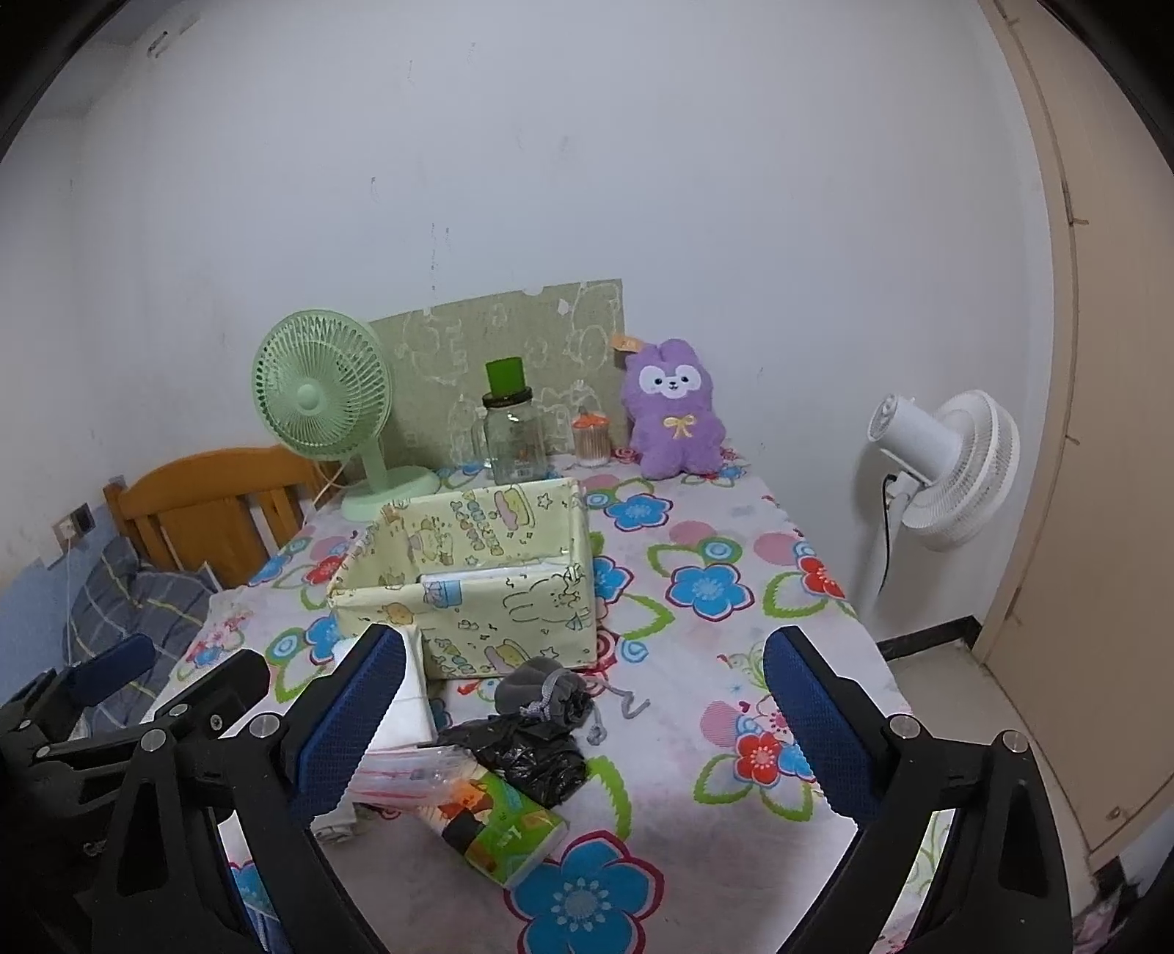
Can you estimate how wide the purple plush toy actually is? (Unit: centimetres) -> 11.8
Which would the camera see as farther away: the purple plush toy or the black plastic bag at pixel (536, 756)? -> purple plush toy
